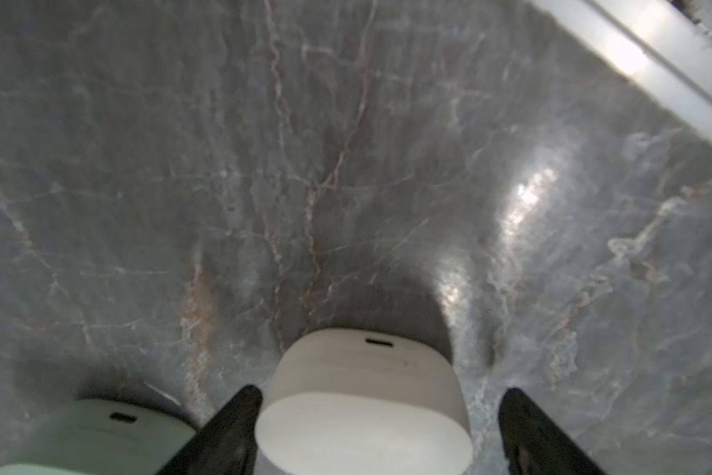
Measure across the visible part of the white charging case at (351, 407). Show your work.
Physical size ≈ 5.3 cm
Endpoints: (267, 394), (469, 427)
Size in the image = sqrt((469 - 267)^2 + (427 - 394)^2) = 205 px
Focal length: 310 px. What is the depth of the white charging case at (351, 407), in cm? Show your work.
Depth = focal length * physical size / size in the image = 310 * 5.3 / 205 = 8.0 cm
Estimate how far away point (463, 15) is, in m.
0.06
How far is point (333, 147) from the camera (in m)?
0.07
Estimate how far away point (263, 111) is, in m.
0.07
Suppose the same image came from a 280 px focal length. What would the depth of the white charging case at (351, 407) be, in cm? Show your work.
Depth = focal length * physical size / size in the image = 280 * 5.3 / 205 = 7.2 cm
